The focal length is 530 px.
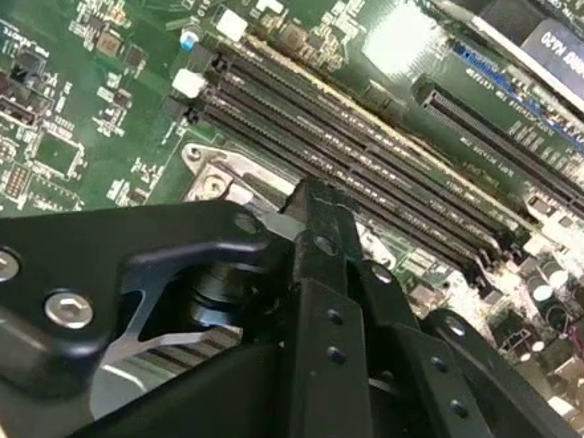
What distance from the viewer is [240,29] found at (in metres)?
0.162

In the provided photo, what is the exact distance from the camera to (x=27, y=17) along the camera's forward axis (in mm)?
179

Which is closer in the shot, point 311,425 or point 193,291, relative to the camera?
point 311,425

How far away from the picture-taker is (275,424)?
0.069 m

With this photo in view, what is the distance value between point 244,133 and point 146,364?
5.32 inches

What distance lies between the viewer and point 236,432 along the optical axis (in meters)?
0.068

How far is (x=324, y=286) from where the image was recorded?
0.329ft

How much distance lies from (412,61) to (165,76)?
8.8 centimetres

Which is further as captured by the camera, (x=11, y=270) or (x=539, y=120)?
(x=539, y=120)

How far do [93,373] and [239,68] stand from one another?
0.445 ft

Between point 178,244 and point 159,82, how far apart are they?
113 mm

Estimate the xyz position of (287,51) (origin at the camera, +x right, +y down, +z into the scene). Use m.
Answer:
(-0.002, -0.058, 0.185)

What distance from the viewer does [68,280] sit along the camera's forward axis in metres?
0.074

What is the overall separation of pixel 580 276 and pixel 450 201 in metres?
0.077

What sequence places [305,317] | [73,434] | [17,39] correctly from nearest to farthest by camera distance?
[73,434], [305,317], [17,39]

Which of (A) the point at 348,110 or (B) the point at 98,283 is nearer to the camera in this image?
(B) the point at 98,283

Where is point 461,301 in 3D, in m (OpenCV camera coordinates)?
(0.078, 0.038, 0.242)

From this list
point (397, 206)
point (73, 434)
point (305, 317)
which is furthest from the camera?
point (397, 206)

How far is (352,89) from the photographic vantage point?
19.2cm

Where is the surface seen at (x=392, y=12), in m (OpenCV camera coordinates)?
(0.033, -0.069, 0.179)

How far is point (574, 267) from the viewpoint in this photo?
0.233 metres

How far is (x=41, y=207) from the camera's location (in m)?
0.217
